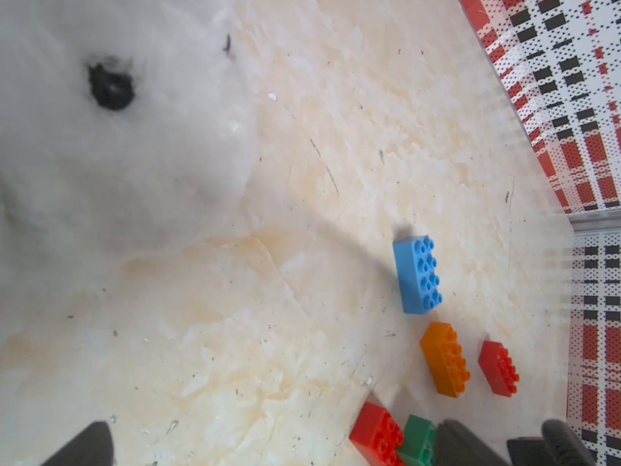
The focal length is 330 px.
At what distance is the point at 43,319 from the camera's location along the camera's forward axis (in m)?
0.130

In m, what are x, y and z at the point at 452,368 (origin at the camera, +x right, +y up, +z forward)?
(0.136, -0.125, 0.337)

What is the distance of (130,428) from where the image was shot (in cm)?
14.9

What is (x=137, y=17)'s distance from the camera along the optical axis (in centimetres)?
7.7

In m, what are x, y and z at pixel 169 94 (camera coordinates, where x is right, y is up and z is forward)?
(-0.040, 0.036, 0.091)

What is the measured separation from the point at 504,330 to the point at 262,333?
0.414m

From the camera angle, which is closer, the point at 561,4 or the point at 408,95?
the point at 408,95

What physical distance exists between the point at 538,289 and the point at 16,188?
70.6cm

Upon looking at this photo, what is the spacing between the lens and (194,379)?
174mm

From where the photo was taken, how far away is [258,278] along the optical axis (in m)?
0.210

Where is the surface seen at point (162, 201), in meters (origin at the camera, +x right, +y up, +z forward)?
(-0.049, 0.010, 0.104)

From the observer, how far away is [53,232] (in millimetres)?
98

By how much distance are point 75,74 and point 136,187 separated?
0.100 ft

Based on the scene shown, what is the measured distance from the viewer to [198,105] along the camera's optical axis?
0.101 metres

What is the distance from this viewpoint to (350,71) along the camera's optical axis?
0.298m

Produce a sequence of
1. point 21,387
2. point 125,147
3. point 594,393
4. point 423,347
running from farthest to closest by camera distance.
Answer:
point 594,393
point 423,347
point 21,387
point 125,147

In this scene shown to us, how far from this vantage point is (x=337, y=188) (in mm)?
272

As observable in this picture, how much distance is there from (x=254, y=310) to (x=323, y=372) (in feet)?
0.253

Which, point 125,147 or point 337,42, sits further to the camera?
point 337,42

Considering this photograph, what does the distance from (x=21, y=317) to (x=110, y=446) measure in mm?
77

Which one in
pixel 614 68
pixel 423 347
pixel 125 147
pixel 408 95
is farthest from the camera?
pixel 614 68

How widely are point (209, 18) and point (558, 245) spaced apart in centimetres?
81.1

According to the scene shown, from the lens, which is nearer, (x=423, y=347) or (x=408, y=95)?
(x=423, y=347)
